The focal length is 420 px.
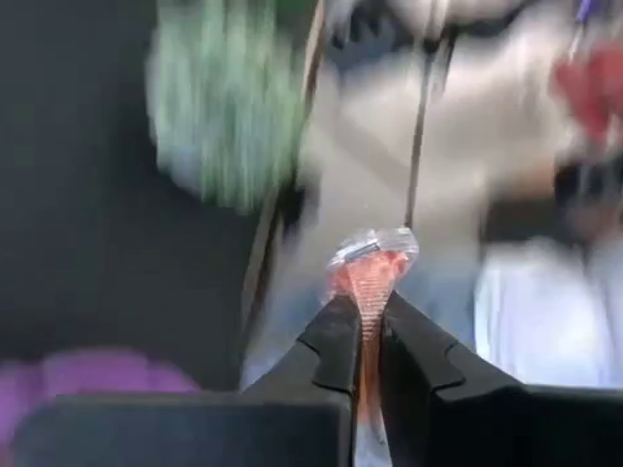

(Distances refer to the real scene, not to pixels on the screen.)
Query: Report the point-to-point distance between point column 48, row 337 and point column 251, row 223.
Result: 23.0 centimeters
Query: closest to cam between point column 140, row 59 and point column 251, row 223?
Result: point column 140, row 59
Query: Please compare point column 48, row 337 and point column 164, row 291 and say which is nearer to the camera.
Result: point column 48, row 337
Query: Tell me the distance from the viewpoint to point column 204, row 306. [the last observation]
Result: 43.7 centimeters
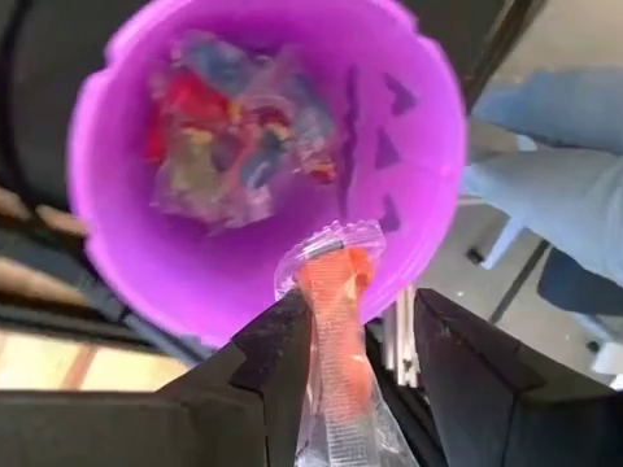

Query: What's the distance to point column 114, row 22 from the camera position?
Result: 24.6 centimeters
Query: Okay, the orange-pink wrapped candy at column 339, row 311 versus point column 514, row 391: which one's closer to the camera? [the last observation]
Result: point column 514, row 391
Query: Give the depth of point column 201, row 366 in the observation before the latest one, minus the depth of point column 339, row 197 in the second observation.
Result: 11.8 centimeters
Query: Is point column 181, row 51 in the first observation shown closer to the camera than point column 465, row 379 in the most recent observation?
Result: no
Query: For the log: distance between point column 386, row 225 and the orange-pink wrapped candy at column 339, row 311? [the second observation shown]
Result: 16.5 centimeters
